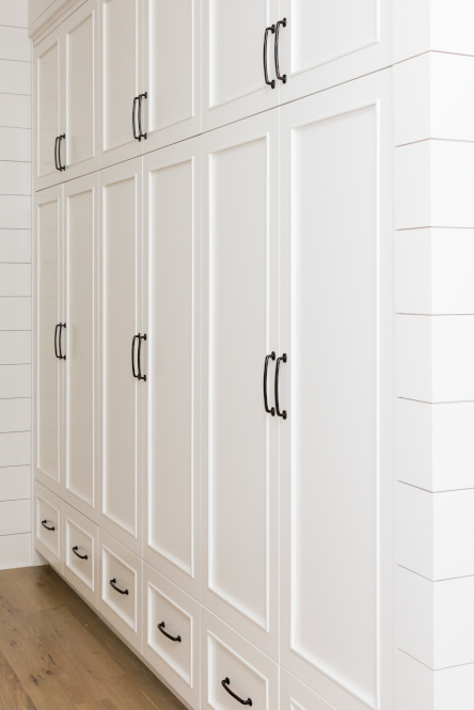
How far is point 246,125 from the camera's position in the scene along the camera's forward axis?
199 centimetres

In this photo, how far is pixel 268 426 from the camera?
1.93 metres

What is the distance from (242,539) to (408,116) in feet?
3.55

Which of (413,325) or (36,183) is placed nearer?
(413,325)

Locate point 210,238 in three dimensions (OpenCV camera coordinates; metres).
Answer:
(-0.07, -0.29, 2.18)

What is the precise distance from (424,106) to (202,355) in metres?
1.02

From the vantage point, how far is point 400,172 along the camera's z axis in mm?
1458

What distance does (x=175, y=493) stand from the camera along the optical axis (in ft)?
7.99

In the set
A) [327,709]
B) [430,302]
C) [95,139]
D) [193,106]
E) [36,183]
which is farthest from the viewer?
[36,183]

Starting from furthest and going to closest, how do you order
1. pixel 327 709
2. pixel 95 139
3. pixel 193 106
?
pixel 95 139
pixel 193 106
pixel 327 709

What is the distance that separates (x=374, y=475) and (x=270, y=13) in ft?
3.32

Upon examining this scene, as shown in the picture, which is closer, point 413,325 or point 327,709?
point 413,325

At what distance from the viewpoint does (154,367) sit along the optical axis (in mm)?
2561

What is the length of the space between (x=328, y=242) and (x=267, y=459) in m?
0.53

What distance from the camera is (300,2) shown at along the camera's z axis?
5.75ft

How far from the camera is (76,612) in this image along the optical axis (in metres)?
3.34

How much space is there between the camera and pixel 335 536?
1708mm

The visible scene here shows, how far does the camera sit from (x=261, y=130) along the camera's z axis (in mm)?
1923

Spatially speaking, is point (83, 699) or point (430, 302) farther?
point (83, 699)

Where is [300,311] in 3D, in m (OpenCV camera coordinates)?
(0.13, -0.09, 1.80)

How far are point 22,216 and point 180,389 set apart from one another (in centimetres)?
179

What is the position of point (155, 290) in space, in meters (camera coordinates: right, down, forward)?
(-0.24, -0.19, 2.54)

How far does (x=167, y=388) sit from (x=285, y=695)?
913 millimetres
